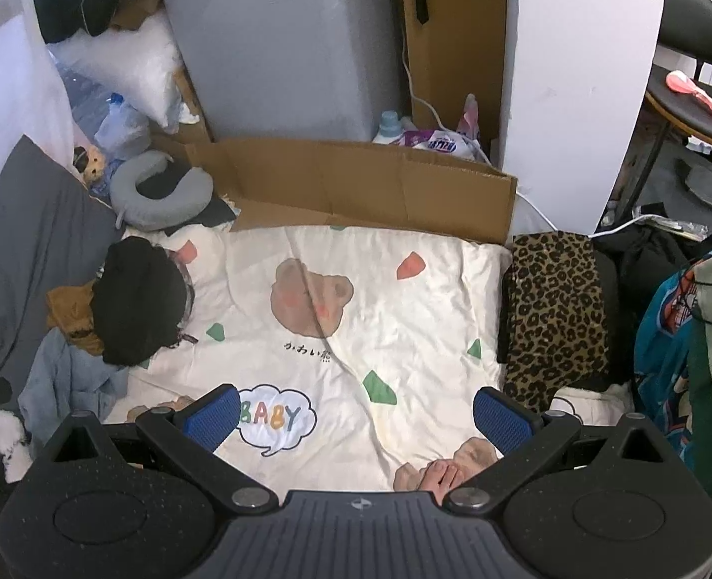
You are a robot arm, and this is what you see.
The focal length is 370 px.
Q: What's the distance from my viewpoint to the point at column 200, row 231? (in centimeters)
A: approximately 90.4 cm
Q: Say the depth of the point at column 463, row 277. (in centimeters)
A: approximately 74.7 cm
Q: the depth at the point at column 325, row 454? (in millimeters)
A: approximately 599 mm
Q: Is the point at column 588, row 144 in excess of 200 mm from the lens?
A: yes
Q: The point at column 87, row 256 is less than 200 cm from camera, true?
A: yes
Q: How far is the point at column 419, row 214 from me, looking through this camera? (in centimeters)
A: approximately 83.2 cm
